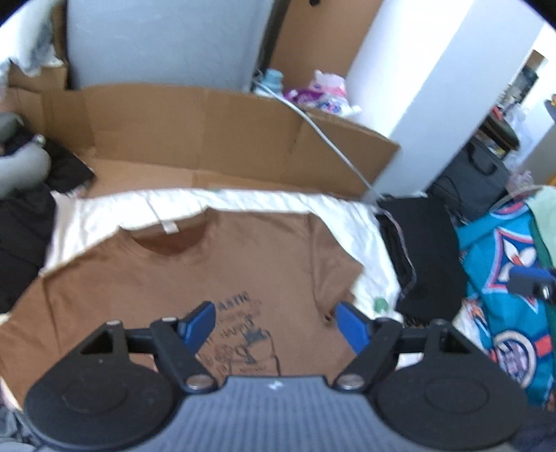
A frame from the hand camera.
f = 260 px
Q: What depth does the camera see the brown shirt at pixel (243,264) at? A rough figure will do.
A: ~0.47 metres
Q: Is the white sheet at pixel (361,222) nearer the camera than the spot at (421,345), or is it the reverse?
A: the spot at (421,345)
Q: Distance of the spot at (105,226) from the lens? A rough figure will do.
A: ~0.42 metres
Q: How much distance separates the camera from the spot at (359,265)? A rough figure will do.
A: ~0.53 metres
